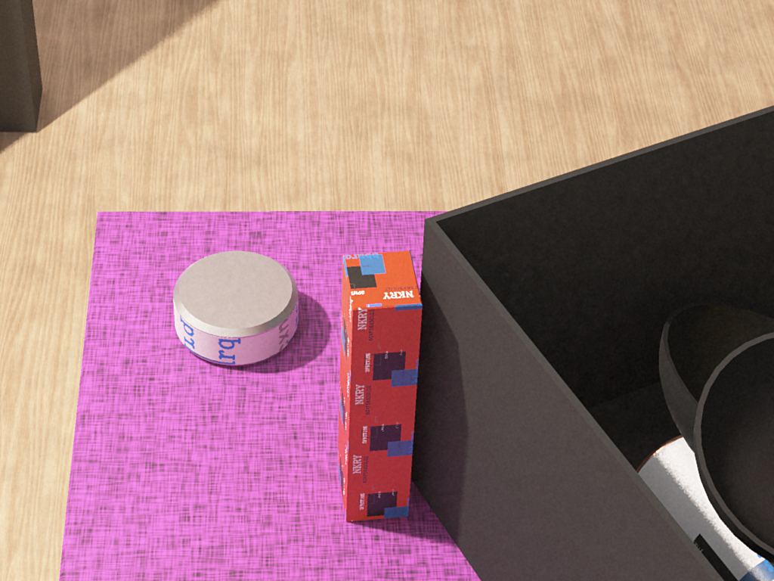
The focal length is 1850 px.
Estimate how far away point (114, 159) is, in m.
2.541
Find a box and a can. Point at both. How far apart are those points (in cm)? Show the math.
Box: pixel (378, 383), depth ≈ 108.1 cm
Can: pixel (236, 308), depth ≈ 125.1 cm
Gap in the image plane ≈ 10.5 cm
Depth gap = 125.1 − 108.1 = 17.0 cm
Straight-line distance = √(gap in the image plane² + depth gap²) = √(10.5² + 17.0²) = 20.0 cm
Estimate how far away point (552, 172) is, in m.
2.553
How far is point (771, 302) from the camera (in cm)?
126.3
